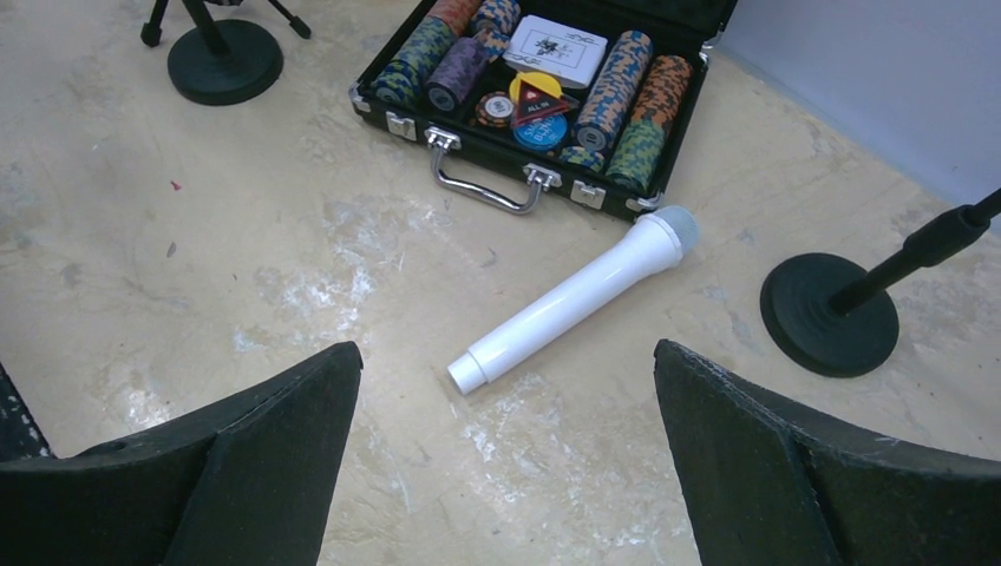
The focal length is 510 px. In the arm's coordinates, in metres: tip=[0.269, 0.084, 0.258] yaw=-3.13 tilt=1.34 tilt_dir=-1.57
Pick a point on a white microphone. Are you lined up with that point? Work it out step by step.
White microphone: pixel (658, 241)
Spot straight below the gripper: (493, 502)
Gap right in the image ≈ 0.127 m
Gap up in the image ≈ 0.185 m
Image right, in the arm's axes = (cos(yaw), sin(yaw)) = (cos(-3.13), sin(-3.13)) = (-1.000, -0.012)
Image up, in the arm's axes = (-sin(yaw), cos(yaw)) = (0.012, -1.000)
Move = gap right × image right + gap up × image up = 0.127 × (-1.000, -0.012) + 0.185 × (0.012, -1.000) = (-0.125, -0.187) m
Goal = tip + move = (0.269, 0.084) + (-0.125, -0.187) = (0.144, -0.103) m
Length of the move = √((-0.125)² + (-0.187)²) = 0.225 m
Lined up (within 0.02 m)? 0.225 ≥ 0.02, so no
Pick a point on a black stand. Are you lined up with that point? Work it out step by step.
Black stand: pixel (829, 311)
Spot straight below the gripper: (493, 502)
Gap right in the image ≈ 0.272 m
Gap up in the image ≈ 0.141 m
Image right, in the arm's axes = (cos(yaw), sin(yaw)) = (cos(-3.13), sin(-3.13)) = (-1.000, -0.012)
Image up, in the arm's axes = (-sin(yaw), cos(yaw)) = (0.012, -1.000)
Move = gap right × image right + gap up × image up = 0.272 × (-1.000, -0.012) + 0.141 × (0.012, -1.000) = (-0.270, -0.144) m
Goal = tip + move = (0.269, 0.084) + (-0.270, -0.144) = (-0.001, -0.060) m
Length of the move = √((-0.270)² + (-0.144)²) = 0.306 m
Lined up (within 0.02 m)? 0.306 ≥ 0.02, so no
